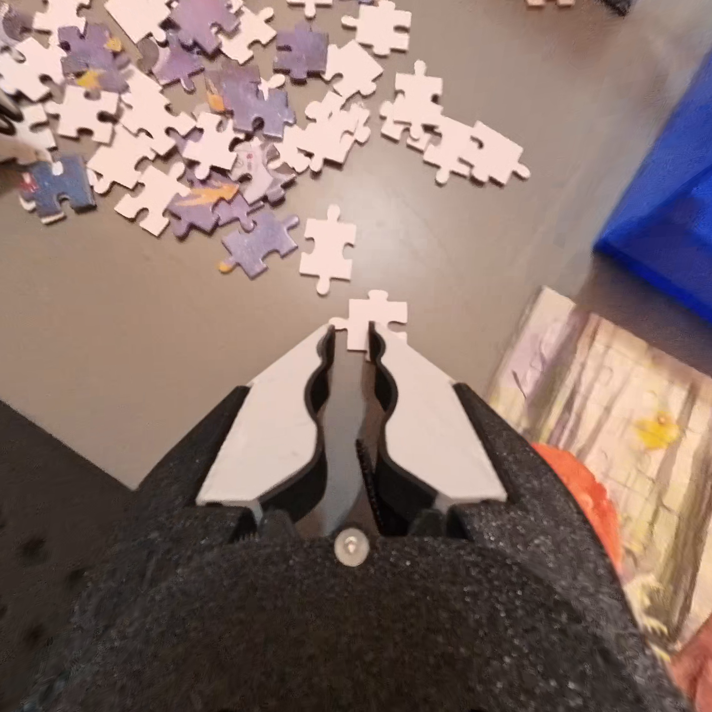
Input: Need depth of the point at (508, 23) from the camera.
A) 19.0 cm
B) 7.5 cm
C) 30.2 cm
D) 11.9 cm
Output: A) 19.0 cm
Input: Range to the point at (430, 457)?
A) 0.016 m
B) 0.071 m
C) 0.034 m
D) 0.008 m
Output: B) 0.071 m
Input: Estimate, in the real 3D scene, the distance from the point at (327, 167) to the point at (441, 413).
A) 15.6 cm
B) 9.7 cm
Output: A) 15.6 cm
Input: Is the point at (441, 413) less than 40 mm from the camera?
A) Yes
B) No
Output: B) No
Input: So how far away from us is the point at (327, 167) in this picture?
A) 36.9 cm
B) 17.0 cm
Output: B) 17.0 cm
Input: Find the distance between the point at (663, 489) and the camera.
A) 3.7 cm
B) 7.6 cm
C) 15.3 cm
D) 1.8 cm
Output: C) 15.3 cm
